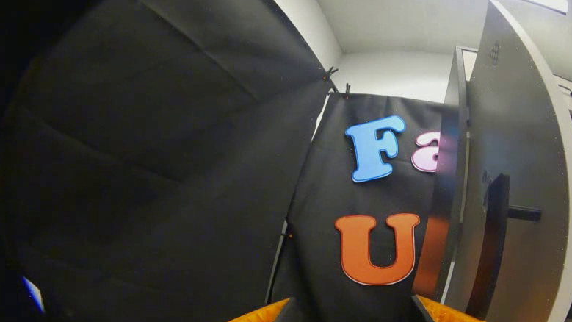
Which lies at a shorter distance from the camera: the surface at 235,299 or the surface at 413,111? the surface at 235,299
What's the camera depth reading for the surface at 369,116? 1017 millimeters
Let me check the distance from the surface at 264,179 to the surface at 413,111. 720 millimeters
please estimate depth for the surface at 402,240 726 millimeters
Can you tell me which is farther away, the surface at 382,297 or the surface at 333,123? the surface at 333,123
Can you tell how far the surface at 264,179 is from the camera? 836 millimeters
